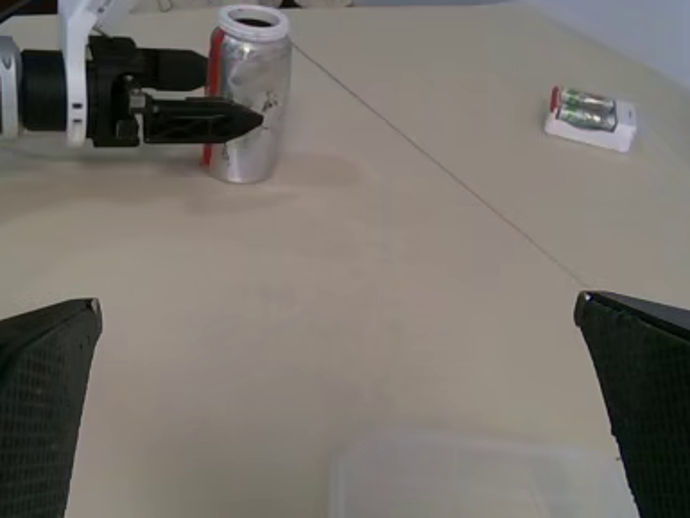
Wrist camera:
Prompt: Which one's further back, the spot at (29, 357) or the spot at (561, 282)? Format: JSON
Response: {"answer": "spot at (561, 282)"}

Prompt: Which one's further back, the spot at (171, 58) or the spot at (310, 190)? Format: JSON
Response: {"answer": "spot at (310, 190)"}

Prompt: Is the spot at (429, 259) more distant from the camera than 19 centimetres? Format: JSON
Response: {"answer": true}

